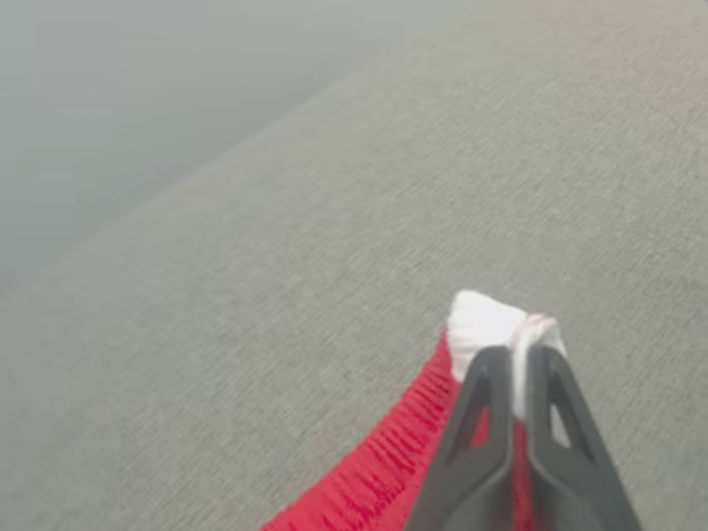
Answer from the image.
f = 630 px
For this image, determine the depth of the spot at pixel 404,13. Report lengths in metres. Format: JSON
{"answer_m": 0.817}

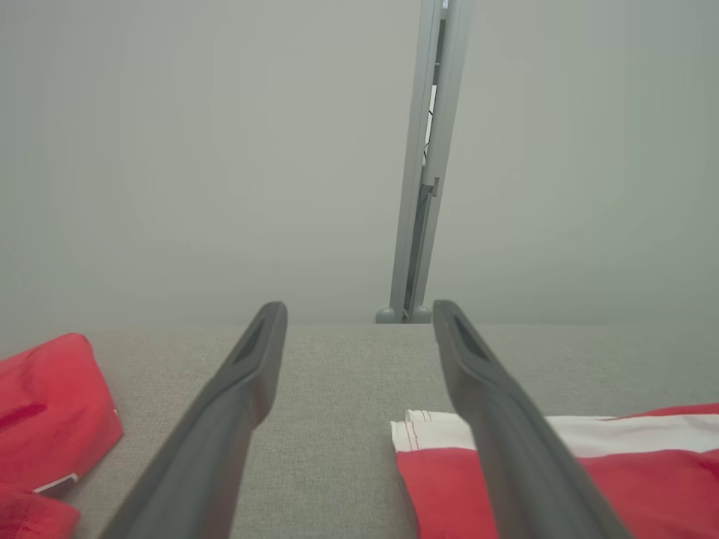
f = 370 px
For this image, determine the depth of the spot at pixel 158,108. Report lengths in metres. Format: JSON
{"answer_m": 0.587}

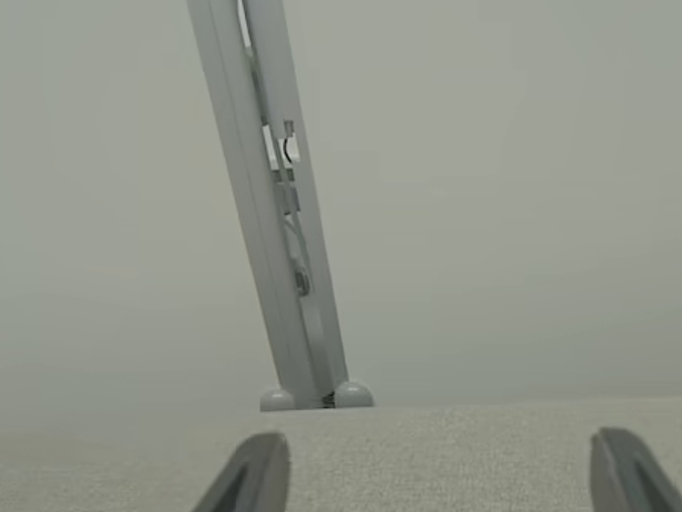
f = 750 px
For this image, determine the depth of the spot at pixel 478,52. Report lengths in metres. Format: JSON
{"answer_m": 0.655}

